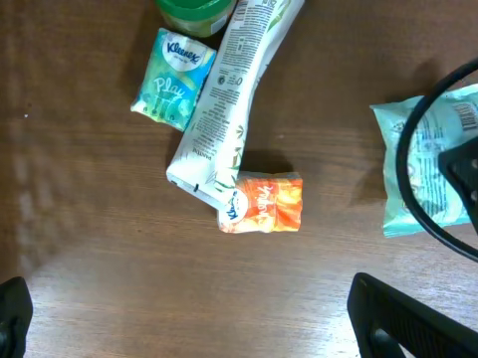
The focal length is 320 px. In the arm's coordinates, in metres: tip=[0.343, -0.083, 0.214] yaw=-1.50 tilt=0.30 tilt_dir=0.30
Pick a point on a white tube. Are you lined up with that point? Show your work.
White tube: at (232, 109)
Going straight down, the gripper lands at: (206, 184)
Gap right in the picture ≈ 0.019 m
Gap up in the picture ≈ 0.063 m
Picture right, in the arm's axes = (cos(yaw), sin(yaw)) = (cos(-1.50), sin(-1.50)) = (0.071, -0.997)
Picture up, in the arm's axes = (-sin(yaw), cos(yaw)) = (0.997, 0.071)
Move = gap right × picture right + gap up × picture up = 0.019 × (0.071, -0.997) + 0.063 × (0.997, 0.071) = (0.064, -0.014) m
Goal = tip + move = (0.343, -0.083) + (0.064, -0.014) = (0.407, -0.097) m
Length of the move = √(0.064² + (-0.014)²) = 0.066 m
Lined up (within 0.02 m)? 0.066 ≥ 0.02, so no
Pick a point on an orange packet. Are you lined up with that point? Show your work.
Orange packet: at (264, 203)
Going straight down, the gripper lands at: (206, 184)
Gap right in the picture ≈ 0.052 m
Gap up in the picture ≈ -0.018 m
Picture right, in the arm's axes = (cos(yaw), sin(yaw)) = (cos(-1.50), sin(-1.50)) = (0.071, -0.997)
Picture up, in the arm's axes = (-sin(yaw), cos(yaw)) = (0.997, 0.071)
Move = gap right × picture right + gap up × picture up = 0.052 × (0.071, -0.997) + (-0.018) × (0.997, 0.071) = (-0.014, -0.053) m
Goal = tip + move = (0.343, -0.083) + (-0.014, -0.053) = (0.329, -0.136) m
Length of the move = √((-0.014)² + (-0.053)²) = 0.055 m
Lined up (within 0.02 m)? 0.055 ≥ 0.02, so no
